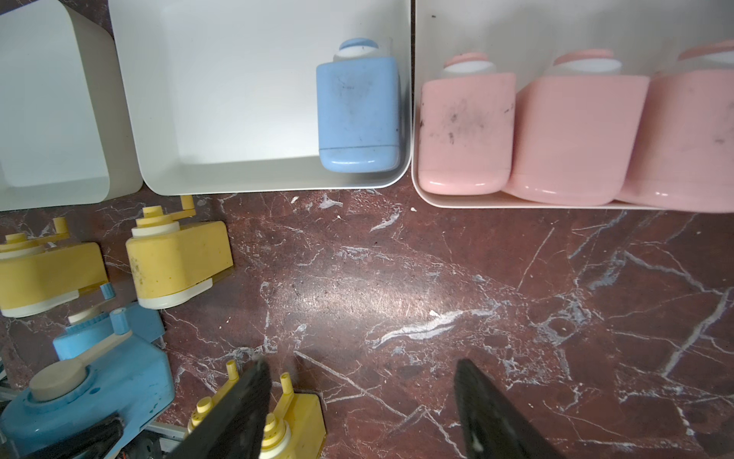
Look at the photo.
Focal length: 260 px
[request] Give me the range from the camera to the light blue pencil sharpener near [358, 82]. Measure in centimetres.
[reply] 15.9 centimetres
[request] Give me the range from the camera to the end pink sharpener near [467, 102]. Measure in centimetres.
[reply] 14.8 centimetres
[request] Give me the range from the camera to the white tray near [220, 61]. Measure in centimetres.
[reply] 25.9 centimetres
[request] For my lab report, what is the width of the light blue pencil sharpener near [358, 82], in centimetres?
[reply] 5.2 centimetres
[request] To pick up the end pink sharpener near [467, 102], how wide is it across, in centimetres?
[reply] 5.2 centimetres
